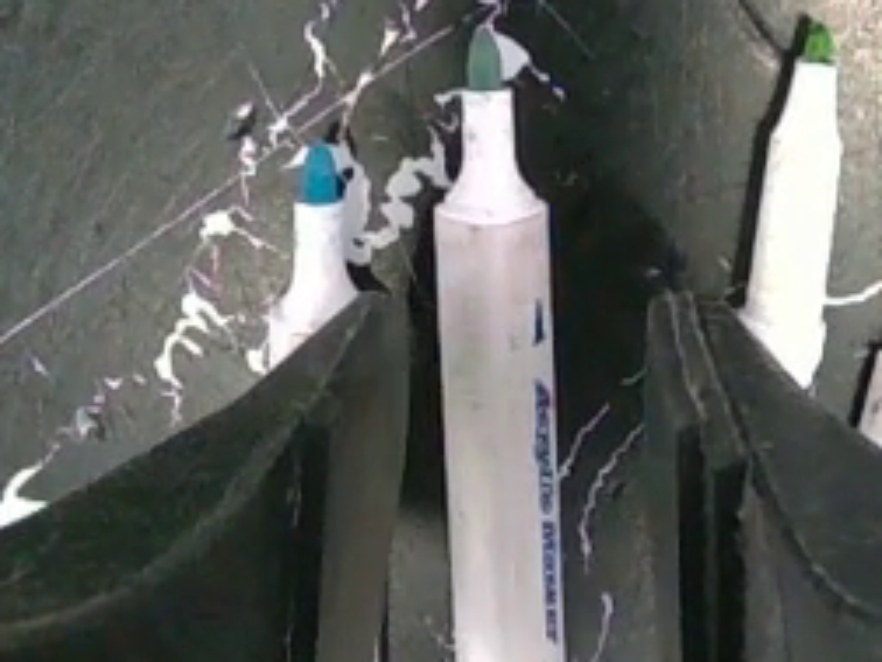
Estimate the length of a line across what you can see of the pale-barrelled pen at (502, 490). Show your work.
Actual size ≈ 1.3 cm
Opposite edges: (447, 492), (559, 488)
Apparent size = √((559 - 447)² + (492 - 488)²) = 112 px
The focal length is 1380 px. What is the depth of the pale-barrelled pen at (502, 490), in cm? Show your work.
Distance from the camera = focal length × actual size / apparent size = 1380 × 1.3 / 112 = 16.0 cm
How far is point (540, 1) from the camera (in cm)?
15.6
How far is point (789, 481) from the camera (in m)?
0.09
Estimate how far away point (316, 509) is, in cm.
9.9
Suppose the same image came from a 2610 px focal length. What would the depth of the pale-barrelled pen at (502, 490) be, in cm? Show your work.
Distance from the camera = focal length × actual size / apparent size = 2610 × 1.3 / 112 = 30.3 cm
